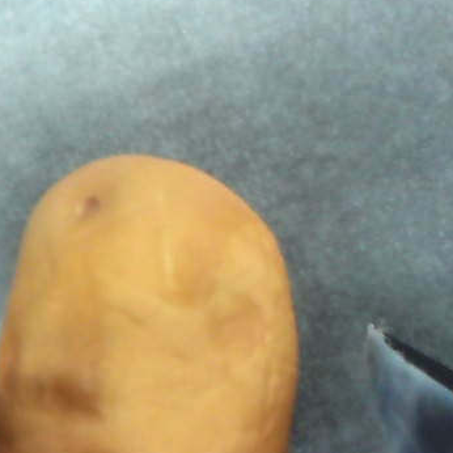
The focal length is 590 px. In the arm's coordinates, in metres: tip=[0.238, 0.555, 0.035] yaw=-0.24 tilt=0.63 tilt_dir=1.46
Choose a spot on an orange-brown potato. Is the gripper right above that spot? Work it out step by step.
Orange-brown potato: pixel (151, 350)
Spot straight below the gripper: (172, 343)
Offset right in the picture: about 0.000 m
Offset up in the picture: about -0.003 m
Picture right, in the arm's axes = (cos(yaw), sin(yaw)) = (cos(-0.24), sin(-0.24)) = (0.971, -0.238)
Picture up, in the arm's axes = (-sin(yaw), cos(yaw)) = (0.238, 0.971)
Move = offset right * picture right + offset up * picture up = 0.000 * (0.971, -0.238) + (-0.003) * (0.238, 0.971) = (-0.001, -0.003) m
Target = tip + move = (0.238, 0.555) + (-0.001, -0.003) = (0.237, 0.552) m
Length of the move = sqrt((-0.001)^2 + (-0.003)^2) = 0.003 m
Lined up (within 0.02 m)? 0.003 < 0.02, so yes
